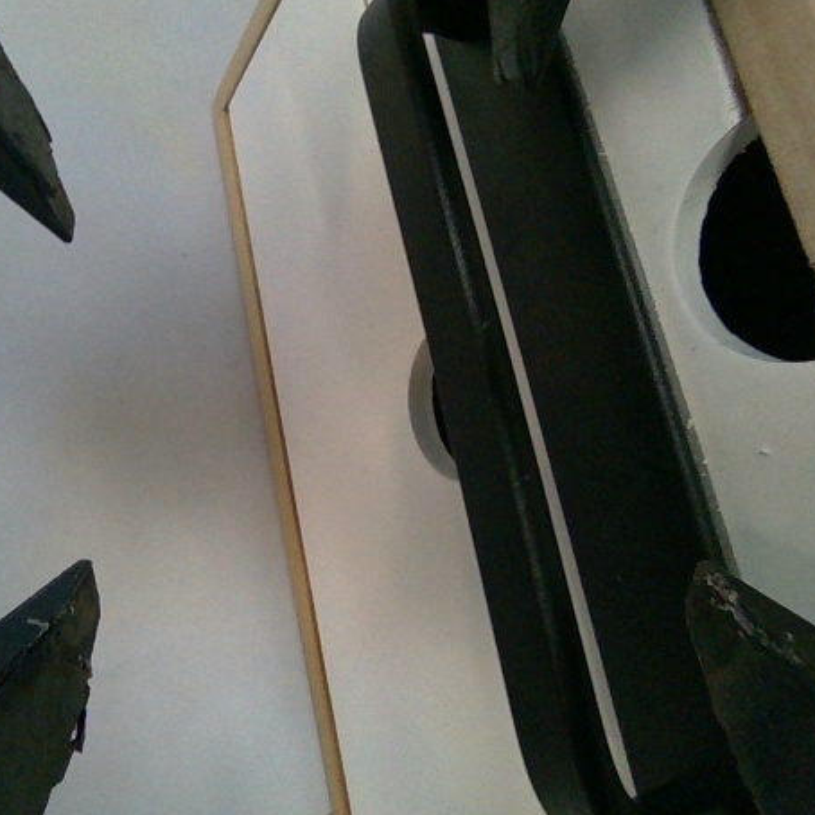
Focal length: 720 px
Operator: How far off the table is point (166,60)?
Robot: Its height is 0.0 centimeters.
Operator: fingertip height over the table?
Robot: The tips are 15.9 centimeters up.
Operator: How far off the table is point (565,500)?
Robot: Its height is 15.9 centimeters.
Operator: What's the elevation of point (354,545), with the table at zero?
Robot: It's 5.0 centimeters up.
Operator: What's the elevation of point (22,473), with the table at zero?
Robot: Its height is 0.0 centimeters.
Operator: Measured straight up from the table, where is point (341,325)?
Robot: It's 6.8 centimeters up.
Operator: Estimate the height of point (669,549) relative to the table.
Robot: It's 16.7 centimeters up.
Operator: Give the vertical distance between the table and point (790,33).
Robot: Its height is 20.6 centimeters.
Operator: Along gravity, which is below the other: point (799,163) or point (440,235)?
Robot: Point (440,235) is lower.
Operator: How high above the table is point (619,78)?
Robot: Its height is 17.9 centimeters.
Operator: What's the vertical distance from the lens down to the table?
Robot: It's 24.8 centimeters up.
